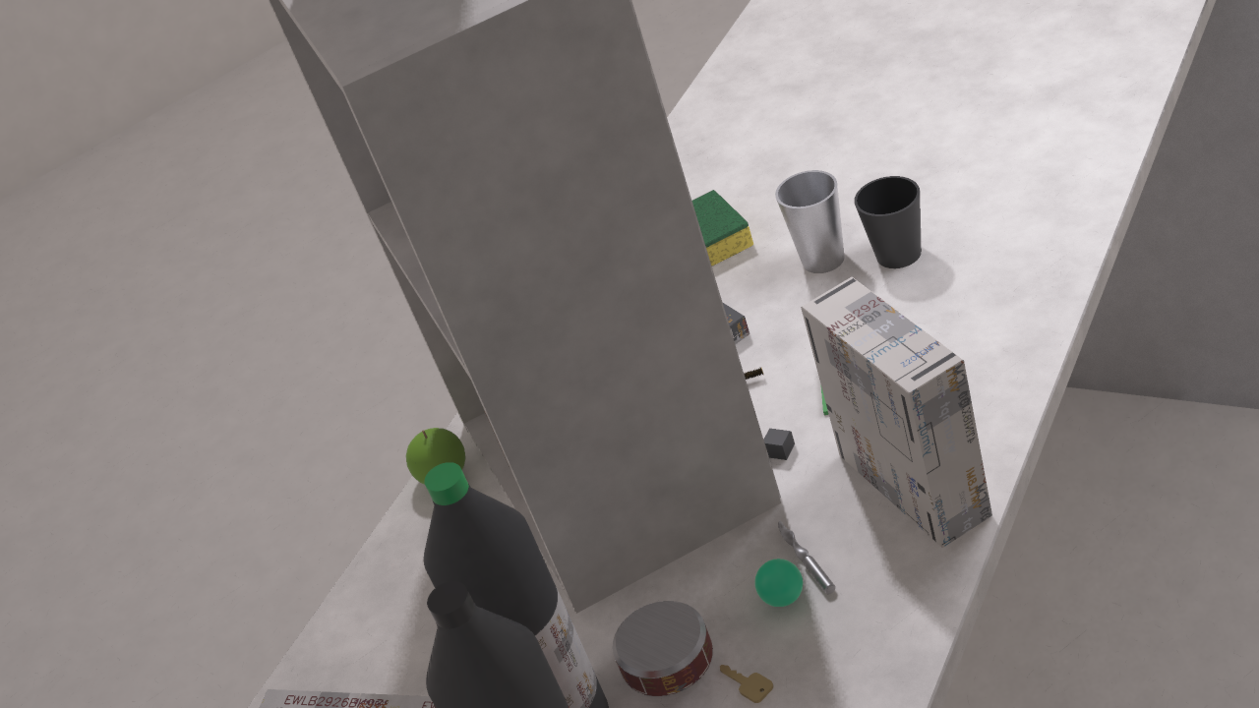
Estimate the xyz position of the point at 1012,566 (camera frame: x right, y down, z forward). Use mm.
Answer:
(620, 345, 2642)

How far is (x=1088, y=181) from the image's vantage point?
1802 mm

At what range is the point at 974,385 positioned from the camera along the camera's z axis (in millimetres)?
1610

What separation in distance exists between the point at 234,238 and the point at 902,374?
117.14 inches

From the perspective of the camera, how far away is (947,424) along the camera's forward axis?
1387mm

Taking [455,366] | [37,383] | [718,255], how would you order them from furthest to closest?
1. [37,383]
2. [718,255]
3. [455,366]

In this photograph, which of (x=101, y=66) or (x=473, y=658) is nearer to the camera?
(x=473, y=658)

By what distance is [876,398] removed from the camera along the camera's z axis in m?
1.417

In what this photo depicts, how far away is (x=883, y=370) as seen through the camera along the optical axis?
1375 mm

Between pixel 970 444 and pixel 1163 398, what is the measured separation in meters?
1.548

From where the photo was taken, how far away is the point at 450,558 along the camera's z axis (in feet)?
4.117

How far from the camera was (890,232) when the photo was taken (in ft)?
5.699

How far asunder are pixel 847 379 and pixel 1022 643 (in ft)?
4.009

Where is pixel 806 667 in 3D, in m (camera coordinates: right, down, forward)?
(0.152, 0.270, 1.407)

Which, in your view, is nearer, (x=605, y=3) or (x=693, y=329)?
(x=605, y=3)

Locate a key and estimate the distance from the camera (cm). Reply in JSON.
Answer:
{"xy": [749, 683], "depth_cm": 140.5}

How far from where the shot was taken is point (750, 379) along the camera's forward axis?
1695mm

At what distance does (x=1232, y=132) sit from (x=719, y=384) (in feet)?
4.285

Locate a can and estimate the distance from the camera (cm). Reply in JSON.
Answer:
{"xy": [663, 648], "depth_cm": 141.9}
